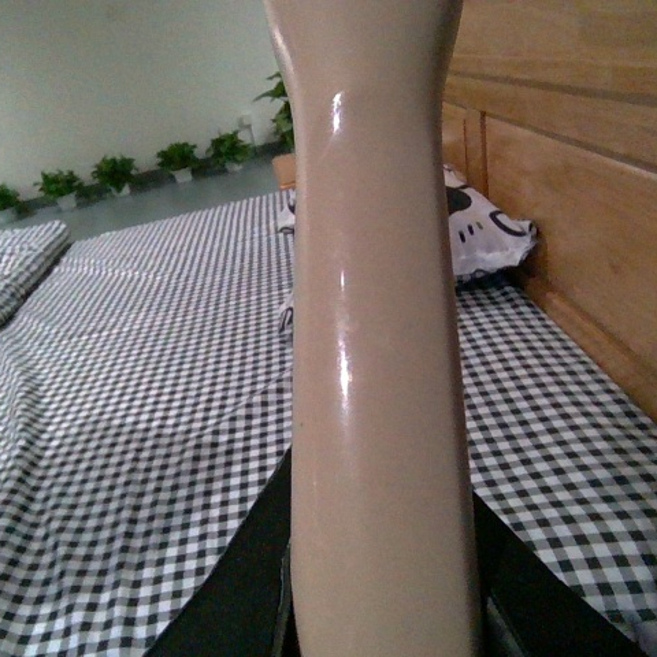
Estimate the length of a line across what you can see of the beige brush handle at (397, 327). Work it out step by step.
Real size ~ 2.4 cm
Edges: (295, 330), (457, 326)
Size in the image = sqrt((457 - 295)**2 + (330 - 326)**2) = 162 px
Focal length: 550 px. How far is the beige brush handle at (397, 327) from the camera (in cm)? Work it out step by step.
Depth = focal length * real size / size in the image = 550 * 2.4 / 162 = 8.1 cm
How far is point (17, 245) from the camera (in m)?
1.420
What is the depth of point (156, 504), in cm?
59.6
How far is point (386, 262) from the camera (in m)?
0.080
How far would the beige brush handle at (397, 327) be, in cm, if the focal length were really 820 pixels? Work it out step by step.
Depth = focal length * real size / size in the image = 820 * 2.4 / 162 = 12.1 cm
